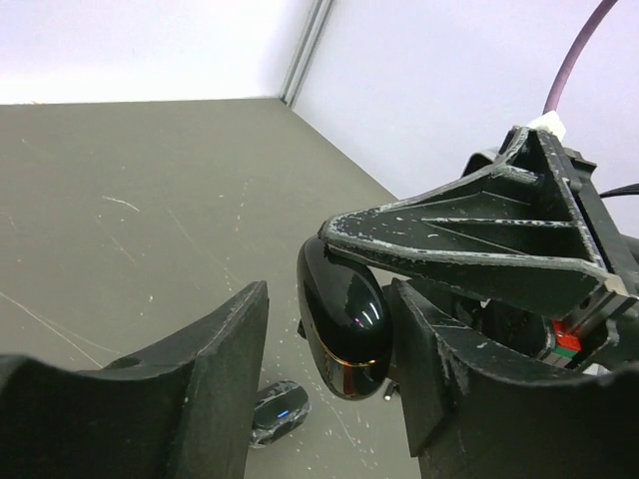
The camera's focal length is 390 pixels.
farther from viewpoint the tabletop at column 131, row 230 vs the black case at column 344, row 334 ... The tabletop
the spot at column 238, row 143 depth from viewpoint ... 62.2 cm
the spot at column 339, row 112 depth estimate ... 81.0 cm
the spot at column 77, row 324 camera range ... 31.5 cm
the spot at column 310, row 121 or the spot at column 347, row 27 nearer camera ... The spot at column 347, row 27
the spot at column 76, row 271 camera range ... 34.8 cm
the spot at column 238, row 143 → the tabletop at column 131, row 230 length ... 26.6 cm
measured depth of the spot at column 459, row 282 ... 12.1 cm
